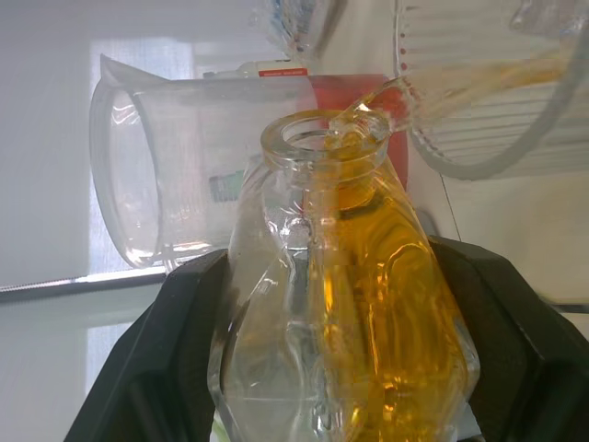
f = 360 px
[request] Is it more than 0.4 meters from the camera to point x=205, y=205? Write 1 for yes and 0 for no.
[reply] 0
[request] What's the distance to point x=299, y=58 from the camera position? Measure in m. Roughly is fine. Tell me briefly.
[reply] Judging by eye, point x=299, y=58 is 0.58 meters from the camera.
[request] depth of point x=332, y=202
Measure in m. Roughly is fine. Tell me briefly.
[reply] Point x=332, y=202 is at a depth of 0.08 meters.
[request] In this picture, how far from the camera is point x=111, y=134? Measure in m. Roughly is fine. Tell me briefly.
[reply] Looking through the camera, point x=111, y=134 is about 0.29 meters away.
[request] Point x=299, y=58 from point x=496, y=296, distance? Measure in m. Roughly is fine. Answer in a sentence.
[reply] The segment joining point x=299, y=58 and point x=496, y=296 has a length of 0.59 meters.
